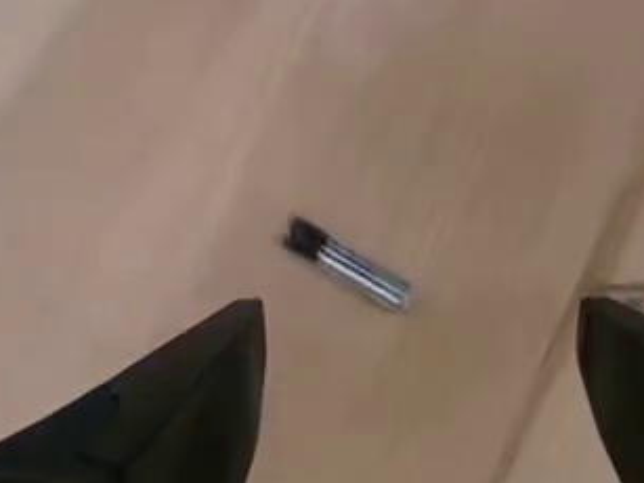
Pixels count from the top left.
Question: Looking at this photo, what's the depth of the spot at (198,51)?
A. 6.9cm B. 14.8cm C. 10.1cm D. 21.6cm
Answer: D

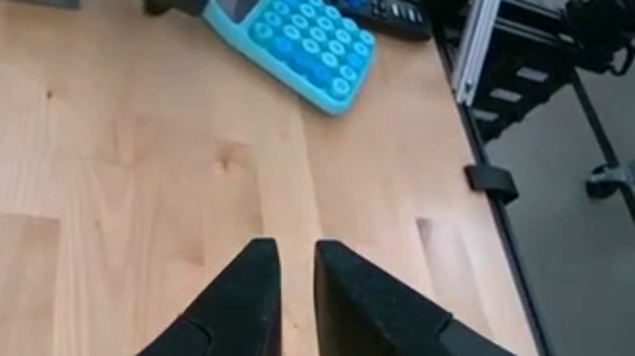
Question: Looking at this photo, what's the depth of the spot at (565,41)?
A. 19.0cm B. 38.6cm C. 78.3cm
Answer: C

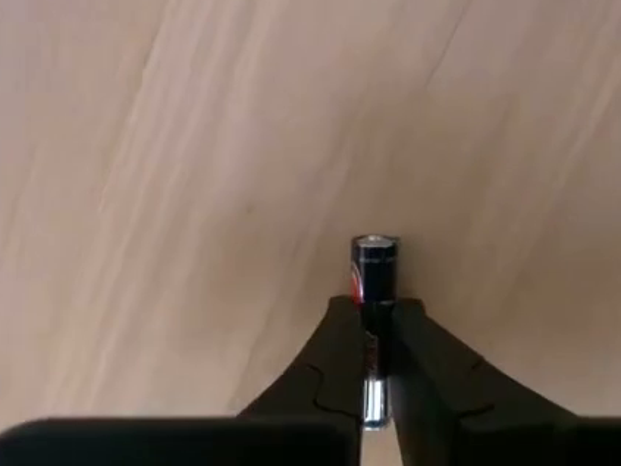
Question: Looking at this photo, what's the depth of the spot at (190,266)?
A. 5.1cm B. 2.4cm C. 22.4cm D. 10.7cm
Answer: D

